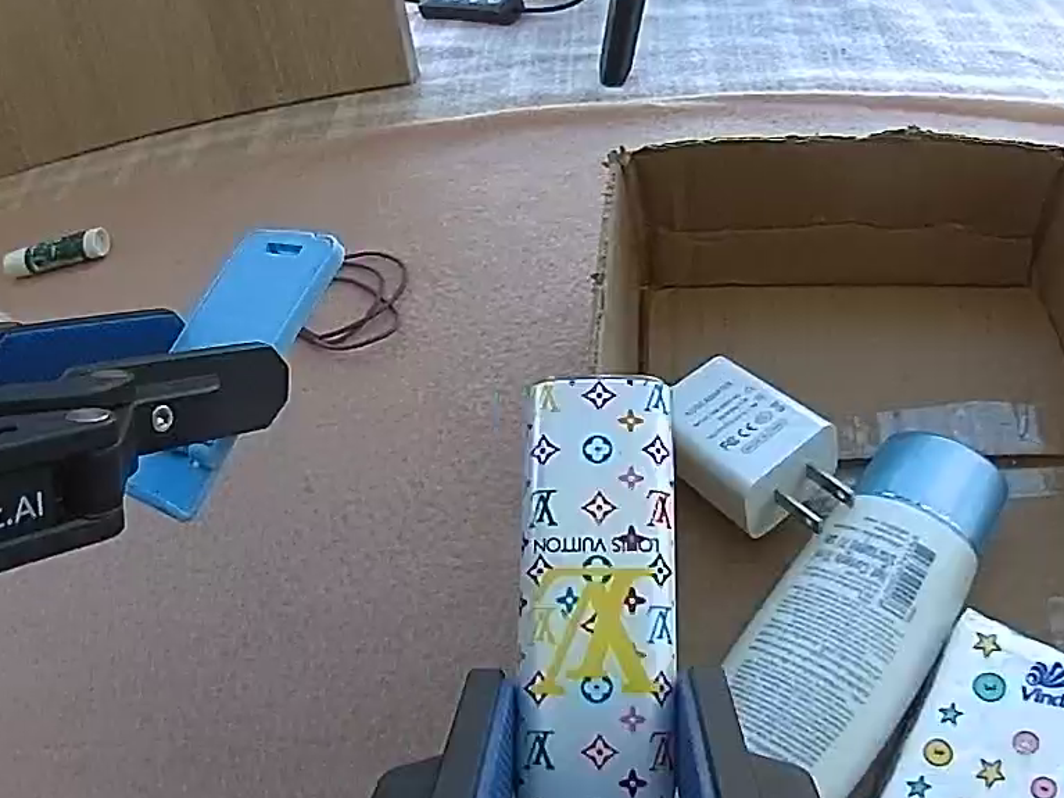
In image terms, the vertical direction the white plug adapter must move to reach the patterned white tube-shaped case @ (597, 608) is down.
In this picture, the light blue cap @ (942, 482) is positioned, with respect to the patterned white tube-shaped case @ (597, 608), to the right.
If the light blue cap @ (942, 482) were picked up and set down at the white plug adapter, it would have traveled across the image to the left.
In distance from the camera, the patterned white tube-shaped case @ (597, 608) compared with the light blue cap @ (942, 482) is closer.
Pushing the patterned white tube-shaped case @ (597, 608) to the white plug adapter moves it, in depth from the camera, farther
